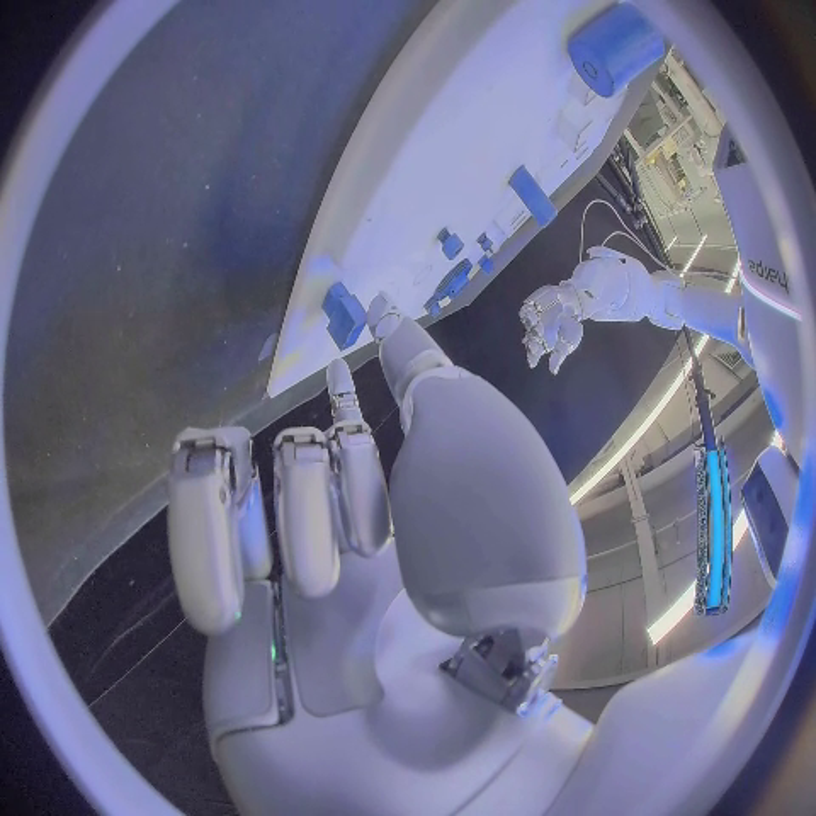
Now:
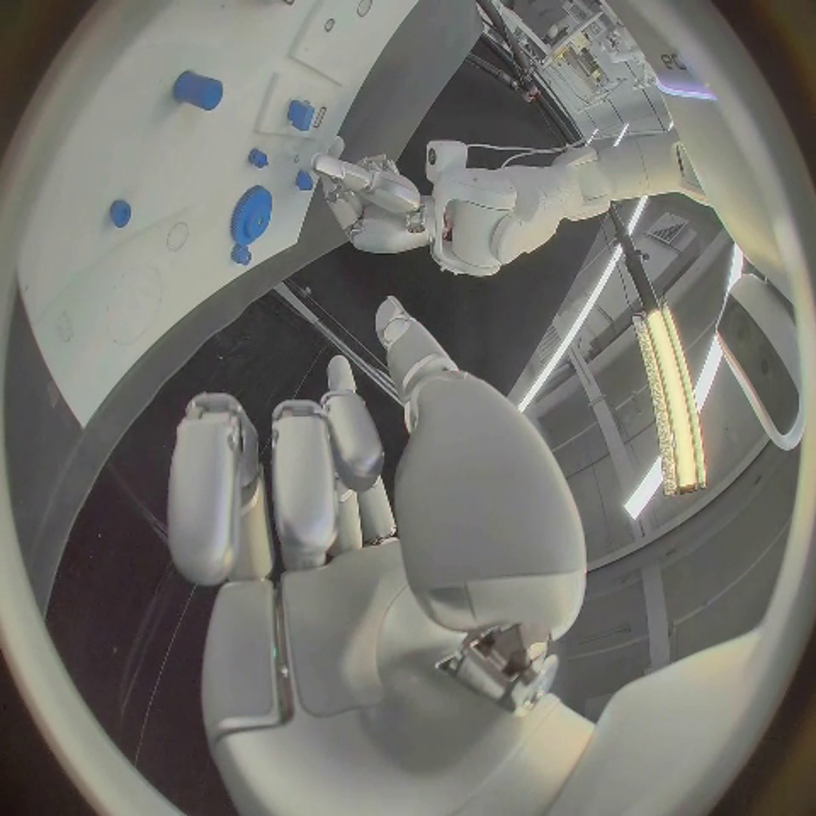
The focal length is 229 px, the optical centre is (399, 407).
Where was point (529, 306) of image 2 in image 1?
[598, 412]
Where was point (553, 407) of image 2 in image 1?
[596, 513]
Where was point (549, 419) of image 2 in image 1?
[590, 524]
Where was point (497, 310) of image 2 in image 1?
[569, 407]
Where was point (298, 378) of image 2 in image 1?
[384, 411]
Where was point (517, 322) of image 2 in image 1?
[585, 424]
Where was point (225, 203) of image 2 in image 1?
[450, 264]
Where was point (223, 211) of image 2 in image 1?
[445, 269]
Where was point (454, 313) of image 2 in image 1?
[531, 399]
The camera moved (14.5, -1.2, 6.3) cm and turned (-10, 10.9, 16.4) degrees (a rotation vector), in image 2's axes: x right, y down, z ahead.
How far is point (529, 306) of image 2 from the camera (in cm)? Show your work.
Match in image 1: (598, 412)
Lens distortion: too large to triangulate
Depth by eye ≈ 112.4 cm
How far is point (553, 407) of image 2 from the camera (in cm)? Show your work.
Match in image 1: (596, 513)
Lens distortion: too large to triangulate
Depth by eye ≈ 257.9 cm
